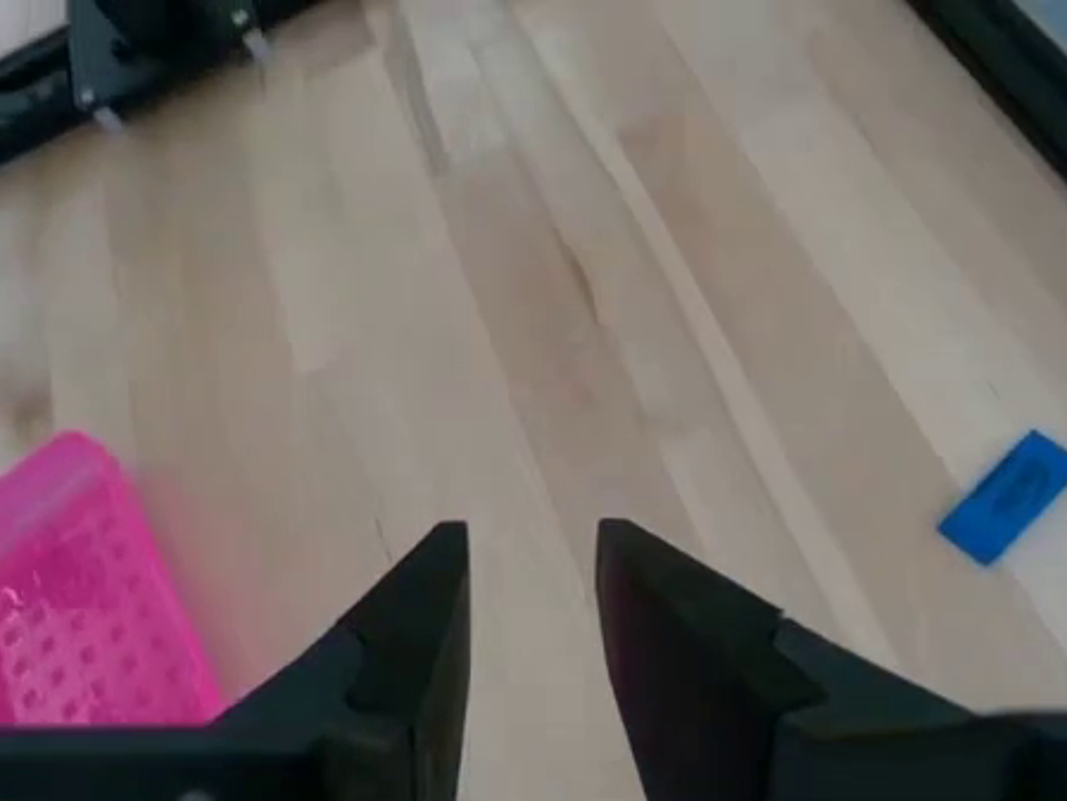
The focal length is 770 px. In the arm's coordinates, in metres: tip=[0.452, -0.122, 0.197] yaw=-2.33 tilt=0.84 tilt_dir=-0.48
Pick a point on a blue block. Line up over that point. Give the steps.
Blue block: pixel (1037, 467)
Spot straight below the gripper: (651, 698)
Gap right in the image ~ 0.141 m
Gap up in the image ~ 0.072 m
Image right, in the arm's axes = (cos(yaw), sin(yaw)) = (cos(-2.33), sin(-2.33)) = (-0.688, -0.725)
Image up, in the arm's axes = (-sin(yaw), cos(yaw)) = (0.725, -0.688)
Move = gap right * image right + gap up * image up = 0.141 * (-0.688, -0.725) + 0.072 * (0.725, -0.688) = (-0.045, -0.152) m
Target = tip + move = (0.452, -0.122) + (-0.045, -0.152) = (0.407, -0.274) m
Length of the move = sqrt((-0.045)**2 + (-0.152)**2) = 0.159 m
Already lined up (within 0.02 m)? 0.159 >= 0.02, so no
